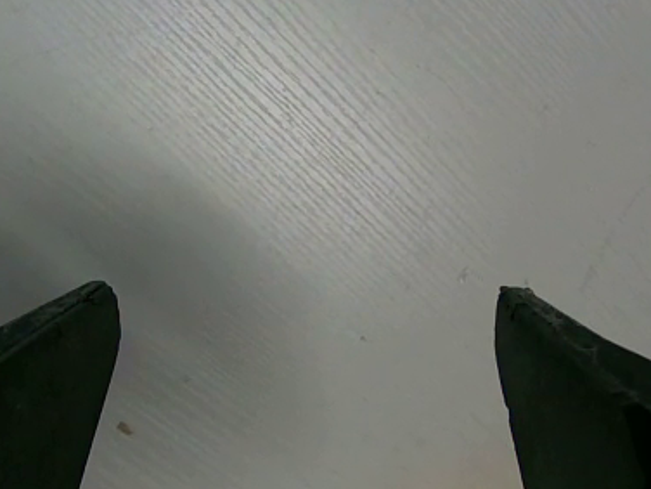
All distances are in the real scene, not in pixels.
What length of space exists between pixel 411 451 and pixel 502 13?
0.19m

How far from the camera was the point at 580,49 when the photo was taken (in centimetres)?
29.5

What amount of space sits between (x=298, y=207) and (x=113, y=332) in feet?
0.43

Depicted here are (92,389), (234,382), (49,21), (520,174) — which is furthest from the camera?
(520,174)

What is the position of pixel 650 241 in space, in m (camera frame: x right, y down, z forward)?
(0.155, -0.001, 0.323)

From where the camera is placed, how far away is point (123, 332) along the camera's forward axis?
260 mm

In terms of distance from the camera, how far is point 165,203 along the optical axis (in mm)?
256

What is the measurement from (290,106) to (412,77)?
53mm

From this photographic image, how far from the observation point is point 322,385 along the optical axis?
287mm

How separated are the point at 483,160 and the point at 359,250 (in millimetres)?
67

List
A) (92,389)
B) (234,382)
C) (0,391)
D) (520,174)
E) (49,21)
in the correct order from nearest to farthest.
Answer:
1. (0,391)
2. (92,389)
3. (49,21)
4. (234,382)
5. (520,174)

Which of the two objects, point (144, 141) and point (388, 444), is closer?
point (144, 141)

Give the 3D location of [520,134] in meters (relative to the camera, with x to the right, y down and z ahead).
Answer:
(0.085, -0.048, 0.293)

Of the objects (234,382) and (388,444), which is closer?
(234,382)

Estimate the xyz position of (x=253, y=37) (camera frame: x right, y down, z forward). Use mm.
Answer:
(-27, -78, 255)

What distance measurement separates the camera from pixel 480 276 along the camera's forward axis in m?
0.30

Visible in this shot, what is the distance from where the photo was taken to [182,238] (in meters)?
0.26

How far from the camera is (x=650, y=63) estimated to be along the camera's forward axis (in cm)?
30.6

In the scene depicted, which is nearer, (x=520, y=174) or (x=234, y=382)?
(x=234, y=382)

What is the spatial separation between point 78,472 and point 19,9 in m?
0.17

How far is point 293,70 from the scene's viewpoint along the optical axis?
261 millimetres

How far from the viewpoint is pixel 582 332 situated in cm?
11.1

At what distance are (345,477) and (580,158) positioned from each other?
0.576ft
